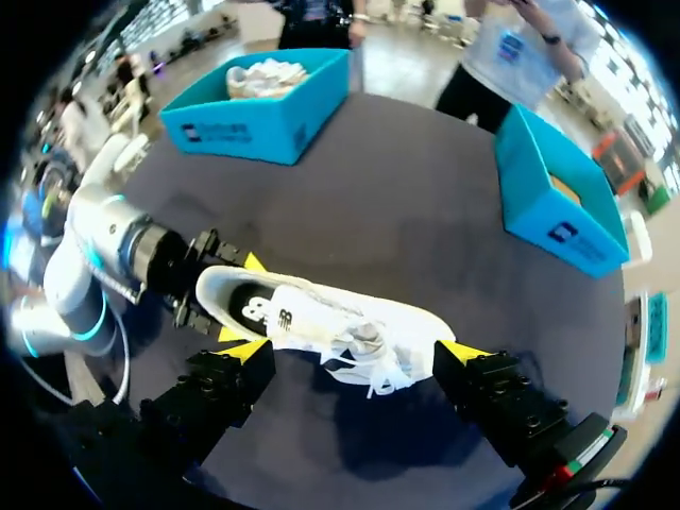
Of the spot at pixel x=345, y=210 and the spot at pixel x=463, y=333, the more distant from the viewpoint is the spot at pixel x=345, y=210.
The z-distance from the camera to the spot at pixel x=380, y=200 is 353 mm.
Looking at the spot at pixel x=393, y=72 and the spot at pixel x=249, y=189, what sits nearer the lens is the spot at pixel x=249, y=189.
From the camera's viewpoint, the farther of the spot at pixel x=312, y=409 and the spot at pixel x=522, y=313 is the spot at pixel x=522, y=313.
The 3D distance between the spot at pixel x=345, y=210 and the spot at pixel x=393, y=72 comes to 2912 mm.
